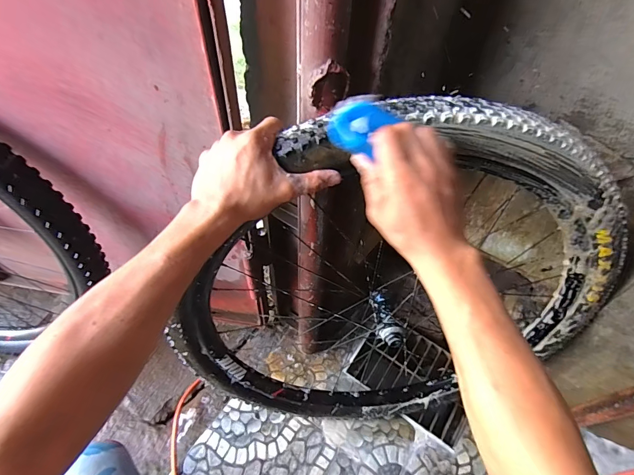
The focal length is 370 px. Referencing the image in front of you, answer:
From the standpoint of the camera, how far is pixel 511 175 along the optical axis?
435 mm

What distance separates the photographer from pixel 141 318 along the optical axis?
316mm

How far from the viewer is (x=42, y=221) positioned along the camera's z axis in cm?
58.6

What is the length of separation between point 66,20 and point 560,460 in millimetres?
629

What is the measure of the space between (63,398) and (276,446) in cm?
63.4

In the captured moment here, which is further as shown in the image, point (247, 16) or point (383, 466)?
point (383, 466)

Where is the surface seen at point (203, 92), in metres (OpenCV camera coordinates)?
(-0.141, -0.180, 0.459)

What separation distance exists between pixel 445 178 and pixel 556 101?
335mm

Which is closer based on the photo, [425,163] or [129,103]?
[425,163]

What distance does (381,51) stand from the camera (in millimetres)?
388

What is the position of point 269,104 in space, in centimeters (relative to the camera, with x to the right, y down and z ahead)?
(-6.8, -19.0, 52.4)

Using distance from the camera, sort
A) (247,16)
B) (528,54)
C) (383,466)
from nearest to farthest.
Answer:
(247,16)
(528,54)
(383,466)

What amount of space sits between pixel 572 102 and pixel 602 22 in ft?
0.339

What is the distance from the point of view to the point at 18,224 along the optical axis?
75.6 cm

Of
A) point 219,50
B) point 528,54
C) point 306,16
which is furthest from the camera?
point 528,54

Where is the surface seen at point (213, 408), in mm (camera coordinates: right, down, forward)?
(-241, 396, 856)

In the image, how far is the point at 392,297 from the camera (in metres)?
0.630

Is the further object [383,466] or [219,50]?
[383,466]

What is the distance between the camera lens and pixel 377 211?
14.03 inches

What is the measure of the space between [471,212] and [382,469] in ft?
1.904

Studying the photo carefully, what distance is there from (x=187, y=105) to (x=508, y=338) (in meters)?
0.455

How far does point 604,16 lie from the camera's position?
17.39 inches

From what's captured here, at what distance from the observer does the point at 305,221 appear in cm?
55.0
